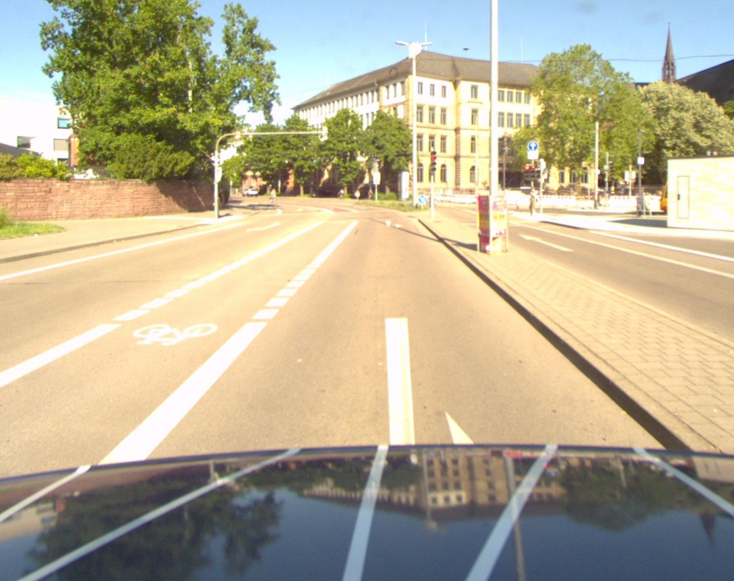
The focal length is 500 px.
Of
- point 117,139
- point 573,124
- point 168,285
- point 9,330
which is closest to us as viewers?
point 9,330

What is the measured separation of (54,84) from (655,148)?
68912 millimetres

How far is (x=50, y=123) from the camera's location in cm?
7537

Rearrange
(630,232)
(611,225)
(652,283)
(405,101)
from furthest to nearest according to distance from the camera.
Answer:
(405,101) > (611,225) > (630,232) > (652,283)

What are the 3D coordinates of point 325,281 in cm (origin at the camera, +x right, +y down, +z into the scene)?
(-77, -22, 954)

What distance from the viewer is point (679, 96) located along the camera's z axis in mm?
60014

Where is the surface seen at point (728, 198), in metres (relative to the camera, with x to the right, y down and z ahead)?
(13.33, -3.37, 17.54)

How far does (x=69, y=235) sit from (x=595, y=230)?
20.1 meters

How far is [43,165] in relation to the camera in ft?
84.3

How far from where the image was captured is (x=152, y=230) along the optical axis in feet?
70.8

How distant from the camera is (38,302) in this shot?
8546mm

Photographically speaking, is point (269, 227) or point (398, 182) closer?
point (269, 227)

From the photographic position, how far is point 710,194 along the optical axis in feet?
59.1

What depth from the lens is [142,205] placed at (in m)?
30.8

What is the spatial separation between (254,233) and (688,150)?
61347 millimetres

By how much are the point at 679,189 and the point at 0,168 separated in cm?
3046

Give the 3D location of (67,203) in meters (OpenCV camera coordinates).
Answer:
(-15.89, -4.70, 26.58)

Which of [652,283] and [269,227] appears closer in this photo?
[652,283]

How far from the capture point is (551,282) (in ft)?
26.6

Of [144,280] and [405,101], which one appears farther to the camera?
[405,101]

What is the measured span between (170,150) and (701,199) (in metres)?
28.8

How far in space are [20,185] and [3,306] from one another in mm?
20448

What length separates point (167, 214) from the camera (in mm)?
33064
